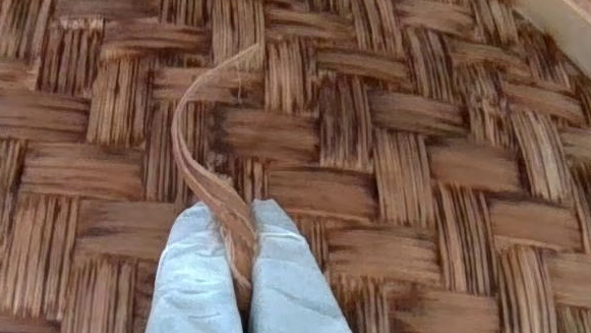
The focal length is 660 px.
<question>How far back from the point at column 365, row 219 is the point at column 566, row 53 along the optical axis (millimetres)? No need to be exact.</question>
<answer>50</answer>
<question>If you measured from the camera, would the point at column 113, row 24 or the point at column 91, row 210 be closer?</question>
<answer>point at column 91, row 210</answer>
<question>What's the depth of the point at column 58, row 155 in this frame (millimetres)? No need to be exact.</question>
<answer>130</answer>
<question>Under 90mm from the camera, the point at column 417, row 65? Write 1 for yes and 0 for no.</question>
<answer>0</answer>
<question>Check whether the distance from the camera to the point at column 156, row 40 is below 300mm. Write 1 for yes and 0 for no.</question>
<answer>1</answer>
